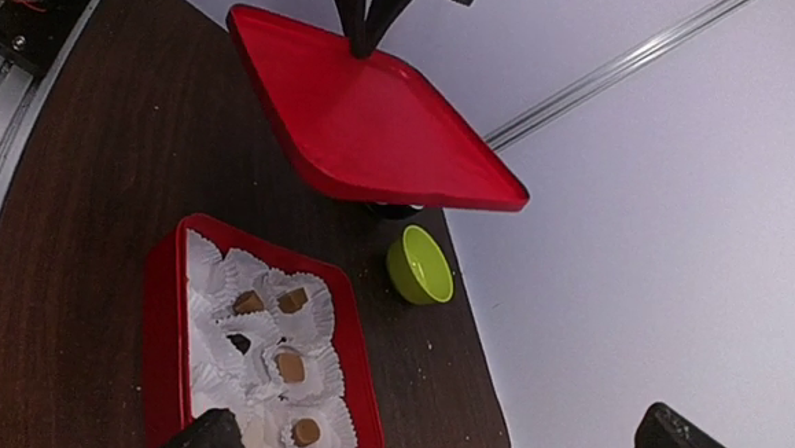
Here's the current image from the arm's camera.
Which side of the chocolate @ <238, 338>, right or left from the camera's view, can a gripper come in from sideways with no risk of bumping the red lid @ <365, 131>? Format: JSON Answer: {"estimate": "left"}
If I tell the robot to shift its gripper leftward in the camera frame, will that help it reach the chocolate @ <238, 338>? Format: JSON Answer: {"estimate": "yes"}
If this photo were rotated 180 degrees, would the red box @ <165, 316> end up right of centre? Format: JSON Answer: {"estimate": "yes"}
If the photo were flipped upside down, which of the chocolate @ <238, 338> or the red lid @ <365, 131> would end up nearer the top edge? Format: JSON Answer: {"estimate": "the chocolate"}
